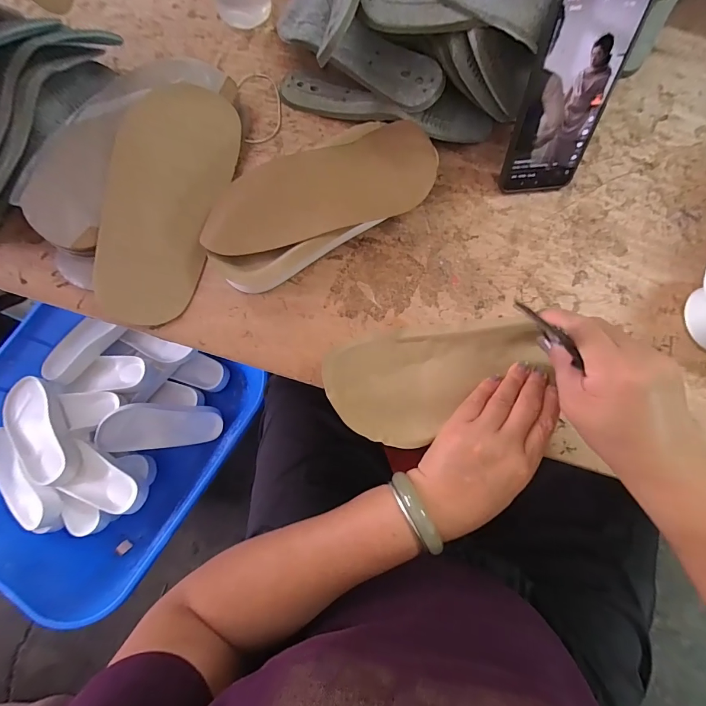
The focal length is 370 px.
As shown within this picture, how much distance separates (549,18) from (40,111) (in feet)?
1.523

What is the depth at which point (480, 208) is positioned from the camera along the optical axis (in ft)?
1.333

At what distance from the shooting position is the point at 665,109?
43.9cm

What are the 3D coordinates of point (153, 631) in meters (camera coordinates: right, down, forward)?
(-0.148, 0.206, 0.277)

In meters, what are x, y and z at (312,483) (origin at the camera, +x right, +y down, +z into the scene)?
(-0.052, 0.167, 0.480)

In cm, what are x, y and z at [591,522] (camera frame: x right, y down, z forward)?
(30.7, 21.7, 48.1)

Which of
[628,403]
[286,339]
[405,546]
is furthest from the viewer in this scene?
[286,339]

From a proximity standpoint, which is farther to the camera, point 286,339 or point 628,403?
point 286,339

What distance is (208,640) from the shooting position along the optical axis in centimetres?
27.1

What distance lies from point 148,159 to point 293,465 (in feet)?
1.259

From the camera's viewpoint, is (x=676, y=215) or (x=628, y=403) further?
(x=676, y=215)

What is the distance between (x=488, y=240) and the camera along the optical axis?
39.7 cm

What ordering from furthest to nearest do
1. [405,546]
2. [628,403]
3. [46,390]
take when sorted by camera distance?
[46,390] > [405,546] > [628,403]

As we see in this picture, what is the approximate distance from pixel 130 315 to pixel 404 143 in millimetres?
323

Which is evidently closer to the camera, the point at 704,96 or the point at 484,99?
the point at 484,99

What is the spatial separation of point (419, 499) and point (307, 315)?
0.652 feet

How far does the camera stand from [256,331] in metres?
0.372

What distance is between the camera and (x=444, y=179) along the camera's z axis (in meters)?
0.415

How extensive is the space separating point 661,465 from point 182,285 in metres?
0.428

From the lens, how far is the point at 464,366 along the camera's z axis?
33.9cm

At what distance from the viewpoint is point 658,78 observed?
0.448 m

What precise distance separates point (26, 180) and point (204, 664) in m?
0.443

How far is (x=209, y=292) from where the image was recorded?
381 mm
